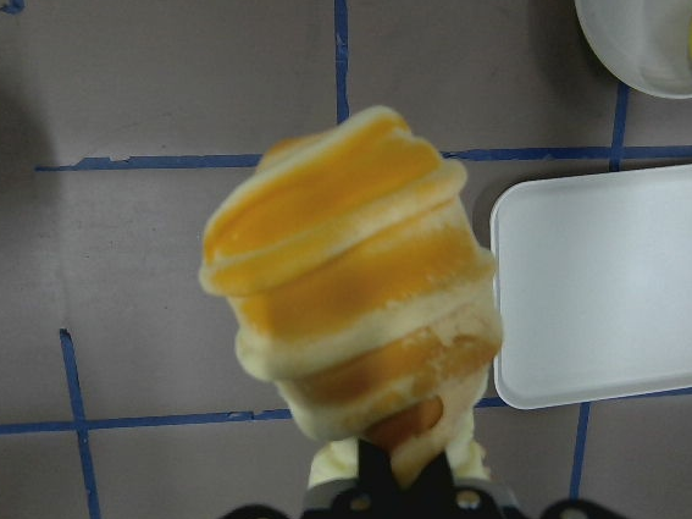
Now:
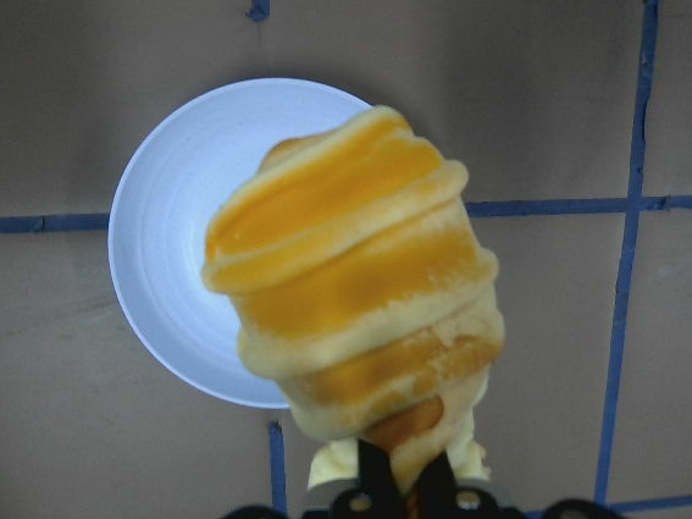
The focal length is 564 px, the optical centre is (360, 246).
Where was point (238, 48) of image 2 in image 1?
[1, 34]
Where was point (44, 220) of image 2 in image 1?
out of view
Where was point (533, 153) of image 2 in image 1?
[253, 116]
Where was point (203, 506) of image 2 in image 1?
[14, 397]
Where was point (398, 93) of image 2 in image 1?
[134, 68]
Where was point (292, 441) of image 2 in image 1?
[80, 347]
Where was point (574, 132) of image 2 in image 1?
[286, 99]
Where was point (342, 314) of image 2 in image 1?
moved
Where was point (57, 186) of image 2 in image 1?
out of view
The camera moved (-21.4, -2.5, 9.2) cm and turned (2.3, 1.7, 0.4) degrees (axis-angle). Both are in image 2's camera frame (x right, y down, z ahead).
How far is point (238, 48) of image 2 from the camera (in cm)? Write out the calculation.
Match in image 1: (1, 34)
Lens distortion: small
Corrected for the turn = (1, 34) rotated by (-2.3, -1.7, -0.4) degrees = (-19, 58)
Parallax in x = -19 − 238 = -257 px
Pixels from centre = -19 − 360 = -379 px
Depth = (focal length × move right − pixels from centre × move ahead) / parallax = (564 × (-21.4) − (-379) × 9.2) / (-257) = (-12069.6 − (-3486.8)) / (-257) = -8582.8 / (-257) = 33.4 cm
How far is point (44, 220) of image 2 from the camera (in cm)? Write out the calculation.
Match in image 1: out of view, so can't triangulate
Depth by eye ≈ 33.9 cm
